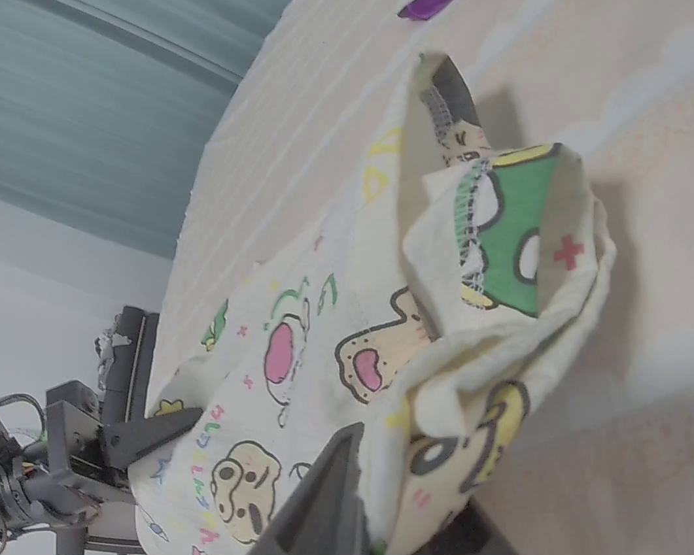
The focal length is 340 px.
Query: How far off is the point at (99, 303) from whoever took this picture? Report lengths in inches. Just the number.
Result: 83.2
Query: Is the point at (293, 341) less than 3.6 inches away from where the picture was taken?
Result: no
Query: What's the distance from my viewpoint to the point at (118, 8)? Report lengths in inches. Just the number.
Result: 40.6
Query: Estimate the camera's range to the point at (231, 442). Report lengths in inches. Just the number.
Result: 6.5
